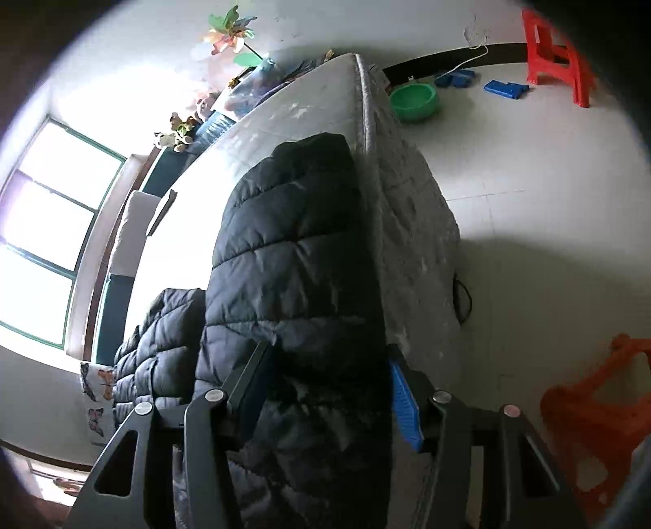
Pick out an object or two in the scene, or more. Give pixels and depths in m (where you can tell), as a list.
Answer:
- red stool (558,53)
- bright window (53,227)
- mattress (317,118): 0.229 m
- orange stool (598,414)
- pale tiled floor (529,212): 0.593 m
- green basin (414,99): 1.008 m

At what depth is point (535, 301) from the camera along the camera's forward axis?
52.1cm

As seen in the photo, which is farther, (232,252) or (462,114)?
(462,114)

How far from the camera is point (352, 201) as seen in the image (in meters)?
0.139

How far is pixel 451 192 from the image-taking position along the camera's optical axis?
0.790 meters

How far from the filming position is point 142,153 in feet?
6.762

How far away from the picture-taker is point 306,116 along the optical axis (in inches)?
9.70

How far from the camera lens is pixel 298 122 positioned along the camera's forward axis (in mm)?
253

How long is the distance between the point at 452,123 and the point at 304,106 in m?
0.986

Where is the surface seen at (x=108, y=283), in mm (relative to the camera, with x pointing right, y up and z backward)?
(-1585, 2, -1342)

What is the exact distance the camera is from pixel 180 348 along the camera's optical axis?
0.626ft

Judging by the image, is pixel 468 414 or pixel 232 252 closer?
pixel 468 414

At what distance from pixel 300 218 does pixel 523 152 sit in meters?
1.025

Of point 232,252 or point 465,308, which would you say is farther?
point 465,308

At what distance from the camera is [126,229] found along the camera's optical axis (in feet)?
4.672

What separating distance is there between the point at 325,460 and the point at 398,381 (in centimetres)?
5.2

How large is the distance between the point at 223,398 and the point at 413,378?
0.072 meters

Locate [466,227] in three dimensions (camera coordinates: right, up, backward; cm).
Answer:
(46.2, 18.2, -72.0)
